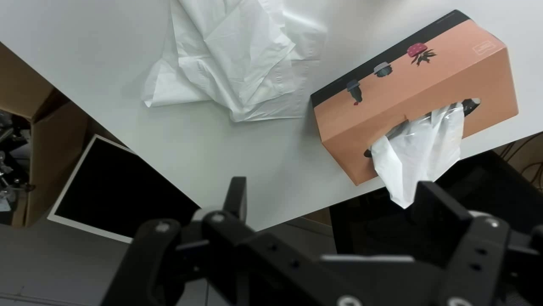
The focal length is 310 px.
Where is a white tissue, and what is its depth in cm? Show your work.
Location: (417, 148)
Edge pixels: (382, 181), (464, 122)
Apparent size = sqrt((464 - 382)^2 + (181 - 122)^2) = 101 px
Real size ≈ 13.1 cm
Depth = focal length * real size / apparent size = 310 * 13.1 / 101 = 40.2 cm
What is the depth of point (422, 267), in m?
0.093
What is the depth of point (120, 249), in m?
1.301
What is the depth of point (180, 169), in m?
0.632
